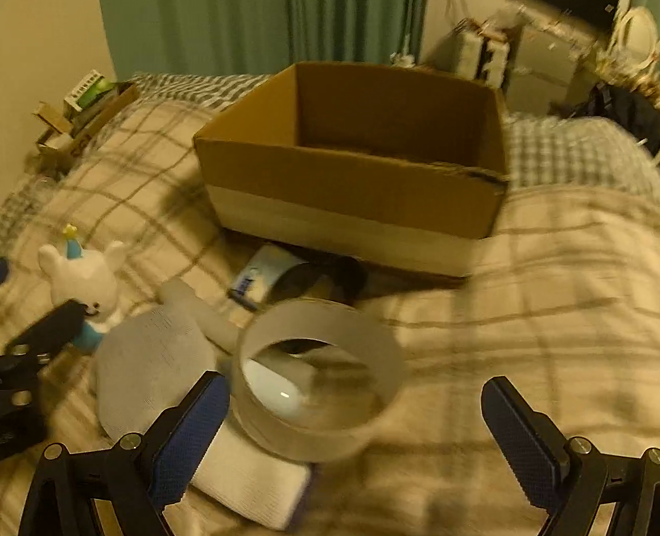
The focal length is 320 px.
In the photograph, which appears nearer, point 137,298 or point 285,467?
point 285,467

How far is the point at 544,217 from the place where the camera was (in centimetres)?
24.2

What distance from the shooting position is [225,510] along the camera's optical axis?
4.68 inches

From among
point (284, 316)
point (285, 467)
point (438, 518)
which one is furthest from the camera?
point (284, 316)

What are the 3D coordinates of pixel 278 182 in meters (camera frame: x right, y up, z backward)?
(-0.035, 0.057, -0.205)

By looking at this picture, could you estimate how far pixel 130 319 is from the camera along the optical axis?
0.143 m

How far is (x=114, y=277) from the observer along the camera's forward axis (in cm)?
15.0

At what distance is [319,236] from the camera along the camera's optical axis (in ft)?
0.762

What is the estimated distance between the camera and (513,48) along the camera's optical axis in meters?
1.274

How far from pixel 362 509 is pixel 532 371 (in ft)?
0.348

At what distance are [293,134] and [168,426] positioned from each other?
0.345 metres

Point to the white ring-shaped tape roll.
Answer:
(318,378)

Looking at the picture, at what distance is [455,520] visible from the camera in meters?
0.093

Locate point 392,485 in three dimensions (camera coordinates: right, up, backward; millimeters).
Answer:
(27, -100, -120)

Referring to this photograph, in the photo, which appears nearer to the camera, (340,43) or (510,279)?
(510,279)

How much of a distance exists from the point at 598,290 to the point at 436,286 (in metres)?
0.127

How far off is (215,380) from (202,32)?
1484 mm

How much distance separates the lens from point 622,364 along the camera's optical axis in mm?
111
